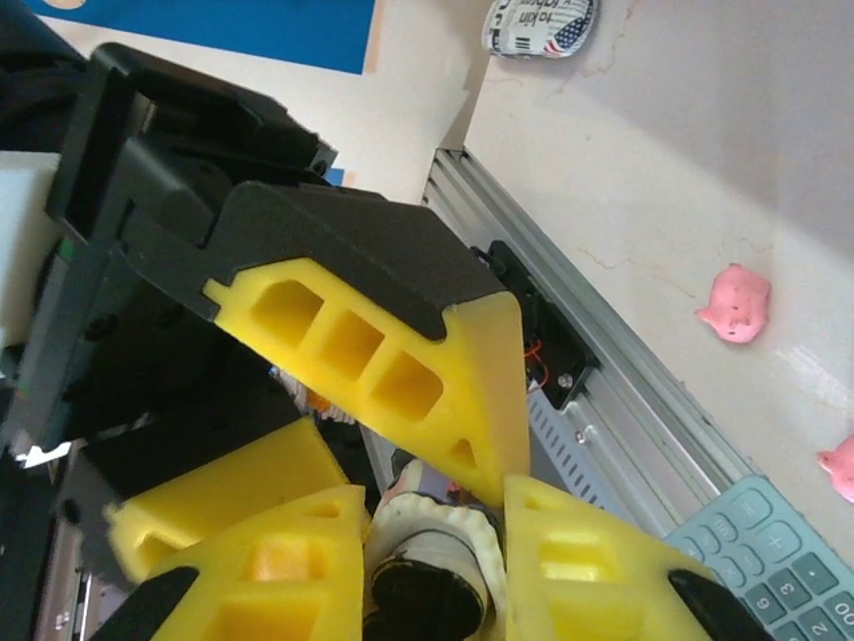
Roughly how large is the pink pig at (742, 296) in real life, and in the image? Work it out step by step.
True span ~ 4.2 cm
Opposite edges: (720, 336), (756, 273)
Span in pixels = sqrt((756 - 720)**2 + (336 - 273)**2) = 73 px
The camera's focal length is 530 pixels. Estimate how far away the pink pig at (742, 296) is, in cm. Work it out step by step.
Distance = focal length * true span / span in pixels = 530 * 4.2 / 73 = 30.5 cm
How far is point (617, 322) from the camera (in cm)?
43.4
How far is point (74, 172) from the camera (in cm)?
9.3
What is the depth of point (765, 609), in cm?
30.5
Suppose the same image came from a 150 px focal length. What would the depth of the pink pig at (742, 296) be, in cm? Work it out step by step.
Distance = focal length * true span / span in pixels = 150 * 4.2 / 73 = 8.6 cm
